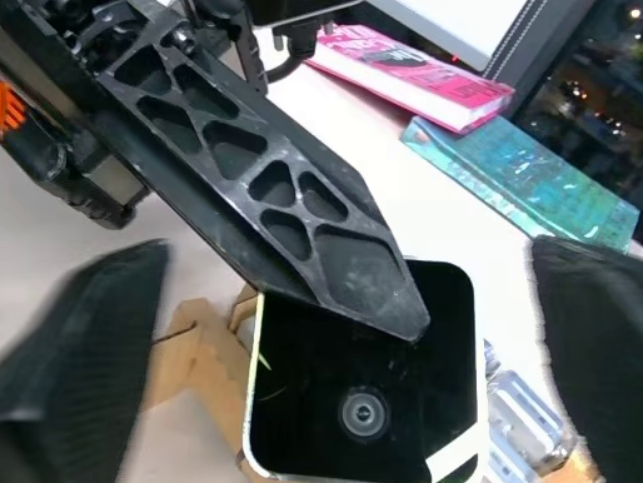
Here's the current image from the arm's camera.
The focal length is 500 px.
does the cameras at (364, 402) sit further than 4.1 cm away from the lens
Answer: Yes
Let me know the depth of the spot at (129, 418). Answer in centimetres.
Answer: I'd say 7.7 cm.
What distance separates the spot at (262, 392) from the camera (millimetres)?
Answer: The camera is 98 mm from the spot at (262, 392).
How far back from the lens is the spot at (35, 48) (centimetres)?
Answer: Approximately 8.2 cm.
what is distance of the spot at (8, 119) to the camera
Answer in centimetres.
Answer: About 10.7 cm.
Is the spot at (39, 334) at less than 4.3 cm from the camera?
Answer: No
